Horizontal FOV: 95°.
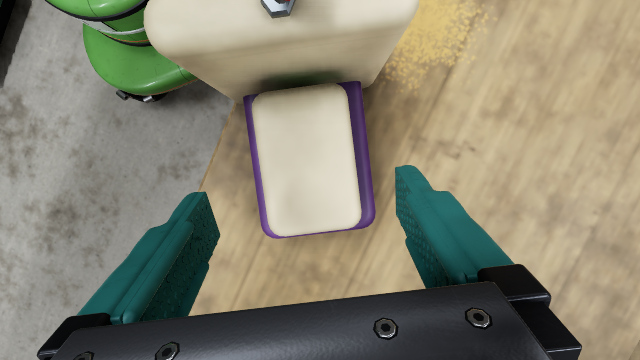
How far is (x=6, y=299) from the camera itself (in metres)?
1.271

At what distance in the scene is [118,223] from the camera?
1238 mm

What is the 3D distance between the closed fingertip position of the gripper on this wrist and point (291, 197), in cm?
6.4

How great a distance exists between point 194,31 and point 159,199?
4.081ft

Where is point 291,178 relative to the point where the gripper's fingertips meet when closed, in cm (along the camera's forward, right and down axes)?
(6.2, -1.2, -1.3)

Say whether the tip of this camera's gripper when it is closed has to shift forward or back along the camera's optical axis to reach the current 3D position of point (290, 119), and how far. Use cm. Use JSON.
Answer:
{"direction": "forward", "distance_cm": 5.9}

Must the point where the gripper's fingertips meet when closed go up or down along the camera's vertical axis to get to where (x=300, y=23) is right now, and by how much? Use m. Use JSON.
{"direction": "up", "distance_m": 0.093}

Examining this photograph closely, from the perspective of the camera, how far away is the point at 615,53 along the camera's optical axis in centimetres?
29.3

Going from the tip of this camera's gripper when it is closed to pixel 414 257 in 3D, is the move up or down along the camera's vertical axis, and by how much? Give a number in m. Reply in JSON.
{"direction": "down", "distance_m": 0.020}

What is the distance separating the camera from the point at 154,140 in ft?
3.970

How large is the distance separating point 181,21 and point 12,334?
1.862 metres

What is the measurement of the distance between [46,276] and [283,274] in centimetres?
151.0

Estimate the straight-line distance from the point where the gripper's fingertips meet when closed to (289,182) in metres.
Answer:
0.065

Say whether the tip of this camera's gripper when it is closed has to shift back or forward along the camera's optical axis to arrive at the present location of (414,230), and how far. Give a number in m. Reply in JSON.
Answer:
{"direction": "back", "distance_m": 0.031}

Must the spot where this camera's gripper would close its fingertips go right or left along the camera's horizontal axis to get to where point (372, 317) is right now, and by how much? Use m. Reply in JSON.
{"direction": "right", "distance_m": 0.019}

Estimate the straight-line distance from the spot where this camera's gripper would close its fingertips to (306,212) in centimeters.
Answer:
6.5

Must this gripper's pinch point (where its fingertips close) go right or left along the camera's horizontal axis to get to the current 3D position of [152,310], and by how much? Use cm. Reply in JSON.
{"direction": "left", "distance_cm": 4.6}

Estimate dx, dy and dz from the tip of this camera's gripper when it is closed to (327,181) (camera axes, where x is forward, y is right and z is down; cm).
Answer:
(6.2, 1.4, -1.1)

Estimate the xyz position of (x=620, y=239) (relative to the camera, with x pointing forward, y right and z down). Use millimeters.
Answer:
(306, 313, 62)

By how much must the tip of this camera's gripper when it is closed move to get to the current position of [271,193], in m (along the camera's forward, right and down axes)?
(0.063, -0.027, -0.002)
